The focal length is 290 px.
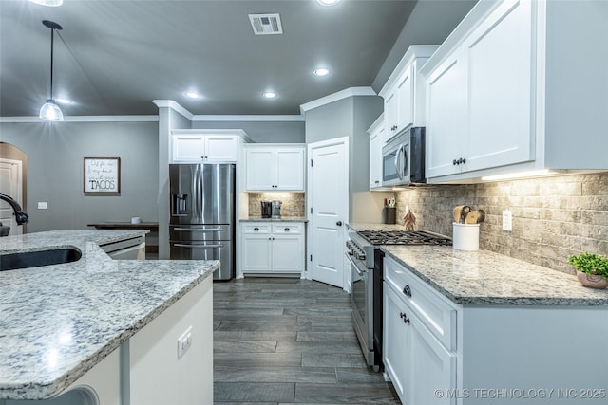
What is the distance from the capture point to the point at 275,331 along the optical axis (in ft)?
8.63

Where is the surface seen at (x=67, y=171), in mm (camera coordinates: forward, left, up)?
(5406, 4439, 590)

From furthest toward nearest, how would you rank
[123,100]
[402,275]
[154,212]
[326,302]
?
[154,212], [123,100], [326,302], [402,275]

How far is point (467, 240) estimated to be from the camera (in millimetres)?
1827

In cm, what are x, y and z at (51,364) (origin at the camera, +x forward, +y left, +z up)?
(54, 48, -31)

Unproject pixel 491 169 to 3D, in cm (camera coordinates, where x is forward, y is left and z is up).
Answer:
(135, -88, 16)

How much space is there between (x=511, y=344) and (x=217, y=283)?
12.6 ft

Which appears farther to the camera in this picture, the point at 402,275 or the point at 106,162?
the point at 106,162

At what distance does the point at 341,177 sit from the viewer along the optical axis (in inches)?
155

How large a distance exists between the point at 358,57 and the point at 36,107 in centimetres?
532

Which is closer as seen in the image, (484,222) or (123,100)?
(484,222)

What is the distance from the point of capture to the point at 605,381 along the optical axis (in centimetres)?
98

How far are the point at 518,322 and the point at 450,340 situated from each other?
232 millimetres

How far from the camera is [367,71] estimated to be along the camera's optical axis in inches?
130

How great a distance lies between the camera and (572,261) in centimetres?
109

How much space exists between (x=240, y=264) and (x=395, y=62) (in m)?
3.43

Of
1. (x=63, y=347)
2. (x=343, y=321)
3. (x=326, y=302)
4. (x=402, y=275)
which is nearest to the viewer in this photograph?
(x=63, y=347)

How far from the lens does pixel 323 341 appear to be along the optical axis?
2445 mm

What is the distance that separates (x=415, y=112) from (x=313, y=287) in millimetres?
2697

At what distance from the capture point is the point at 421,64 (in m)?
2.07

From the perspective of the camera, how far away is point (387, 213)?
146 inches

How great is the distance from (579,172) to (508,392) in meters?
0.89

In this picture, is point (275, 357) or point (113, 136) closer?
point (275, 357)
